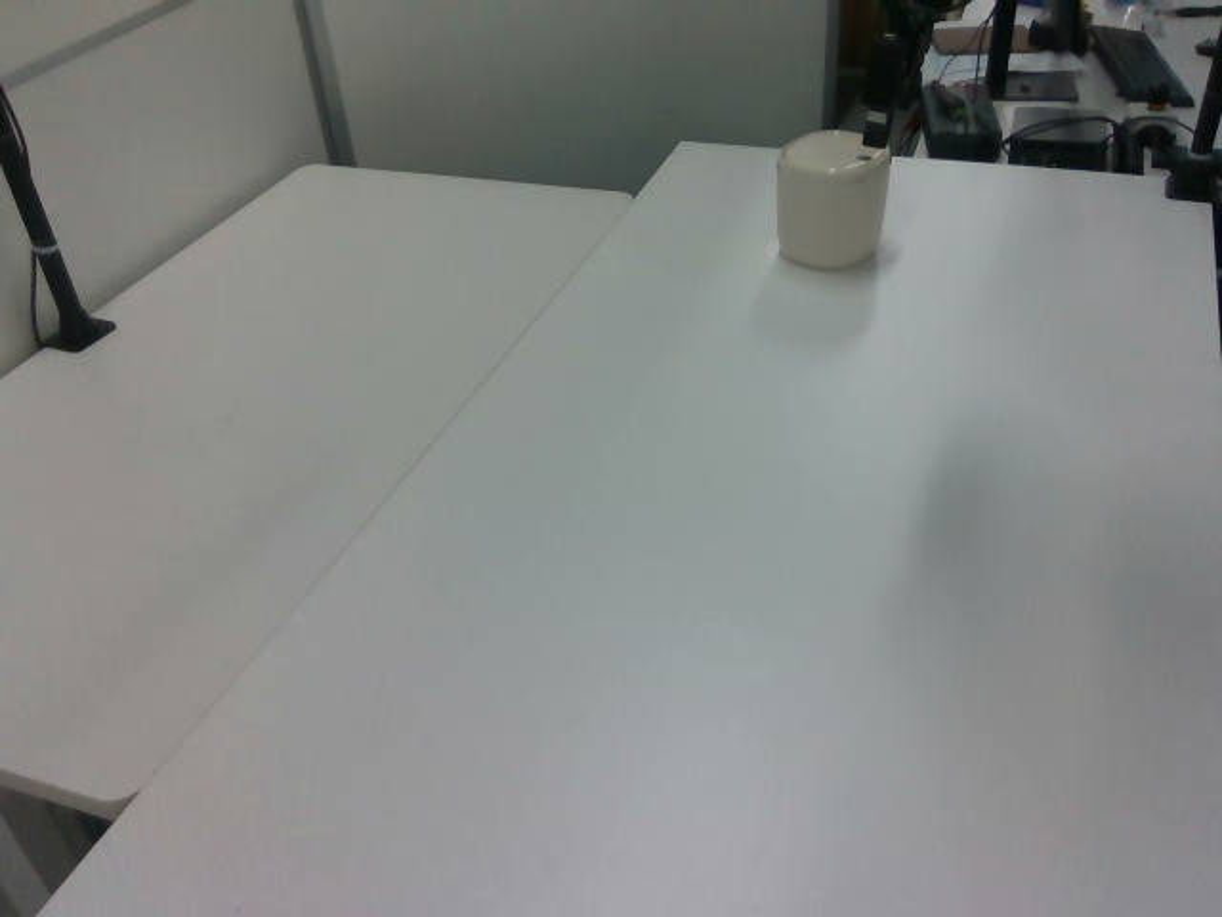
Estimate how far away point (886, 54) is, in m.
0.954
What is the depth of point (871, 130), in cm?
101.0
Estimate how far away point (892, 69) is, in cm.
95.7
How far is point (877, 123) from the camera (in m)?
1.005
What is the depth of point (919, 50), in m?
0.986
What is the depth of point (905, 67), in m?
0.987
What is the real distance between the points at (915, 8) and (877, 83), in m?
0.066
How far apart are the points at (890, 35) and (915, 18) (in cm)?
2.8
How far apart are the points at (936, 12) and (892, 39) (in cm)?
4.7
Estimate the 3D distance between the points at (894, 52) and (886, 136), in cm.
8.3
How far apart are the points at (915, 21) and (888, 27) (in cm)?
2.3
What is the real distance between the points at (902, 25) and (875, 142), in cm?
9.7
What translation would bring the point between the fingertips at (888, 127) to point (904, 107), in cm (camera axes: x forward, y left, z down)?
2.8, -2.1, -2.6
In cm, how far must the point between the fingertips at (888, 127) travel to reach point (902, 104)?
4.4
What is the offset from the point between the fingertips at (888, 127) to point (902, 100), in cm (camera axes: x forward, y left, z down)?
2.5, -1.8, -3.2
